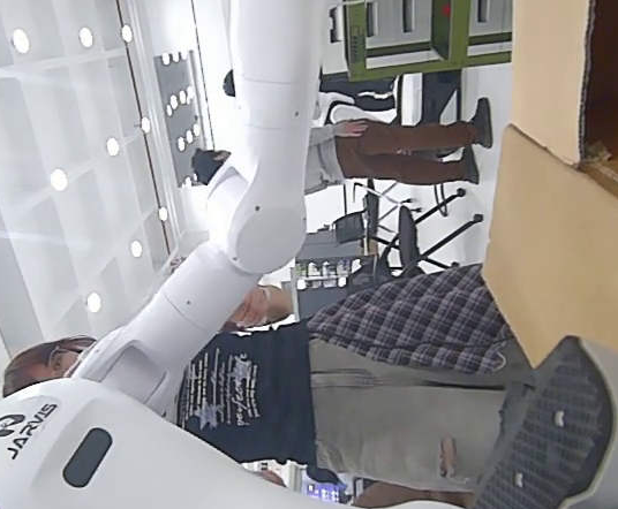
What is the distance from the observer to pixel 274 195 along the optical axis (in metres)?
0.588

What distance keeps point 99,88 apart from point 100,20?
2.801 ft

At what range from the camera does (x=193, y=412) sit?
1.089 m

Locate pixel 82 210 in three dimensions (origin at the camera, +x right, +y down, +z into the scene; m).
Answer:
(-2.628, -0.509, 6.168)

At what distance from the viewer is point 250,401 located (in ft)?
3.482

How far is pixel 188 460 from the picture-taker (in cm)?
49.0

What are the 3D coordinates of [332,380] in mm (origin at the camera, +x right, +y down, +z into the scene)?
(39, 243, 1047)

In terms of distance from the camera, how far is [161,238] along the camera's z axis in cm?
746.7

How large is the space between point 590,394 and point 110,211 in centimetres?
702.0

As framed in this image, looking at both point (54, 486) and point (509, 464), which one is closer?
point (509, 464)

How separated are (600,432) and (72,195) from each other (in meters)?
6.593

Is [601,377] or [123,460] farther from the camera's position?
[123,460]

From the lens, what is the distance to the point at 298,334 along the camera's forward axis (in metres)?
1.124

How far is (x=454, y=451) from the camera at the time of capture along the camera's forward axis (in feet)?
3.090

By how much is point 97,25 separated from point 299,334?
6.774 m

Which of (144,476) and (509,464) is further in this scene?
(144,476)

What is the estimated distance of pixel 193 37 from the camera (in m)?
7.031

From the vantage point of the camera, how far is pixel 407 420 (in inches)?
38.48

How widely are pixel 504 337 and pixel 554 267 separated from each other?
0.728m

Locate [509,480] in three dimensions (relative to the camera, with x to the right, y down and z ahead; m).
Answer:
(0.034, 0.039, 0.094)

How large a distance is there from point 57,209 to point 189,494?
19.547 feet
